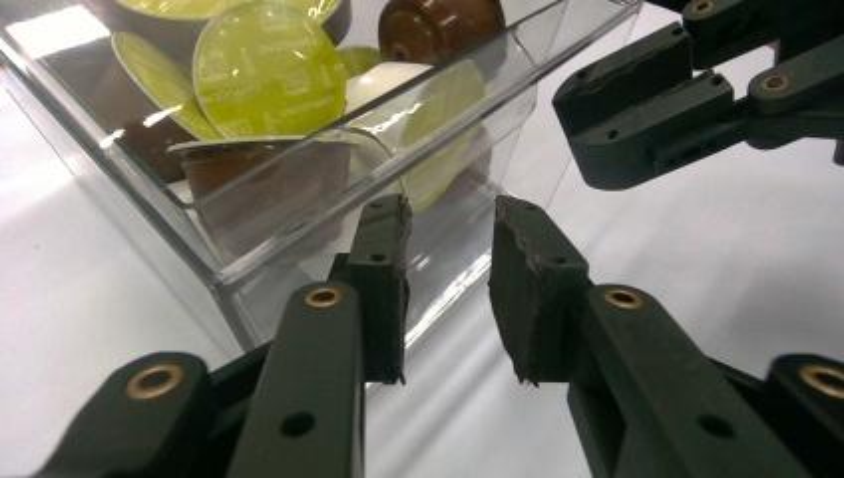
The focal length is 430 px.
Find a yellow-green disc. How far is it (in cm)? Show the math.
Location: (267, 64)
Edges: (194, 69), (343, 69)
Size in the image = 343 − 194 = 149 px
Physical size ≈ 4.8 cm
Distance = focal length × physical size / size in the image = 430 × 4.8 / 149 = 13.9 cm
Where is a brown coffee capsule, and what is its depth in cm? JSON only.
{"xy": [428, 28], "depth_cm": 15.7}
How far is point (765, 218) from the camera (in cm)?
24.3
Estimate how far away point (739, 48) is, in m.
0.13
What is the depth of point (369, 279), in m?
0.07
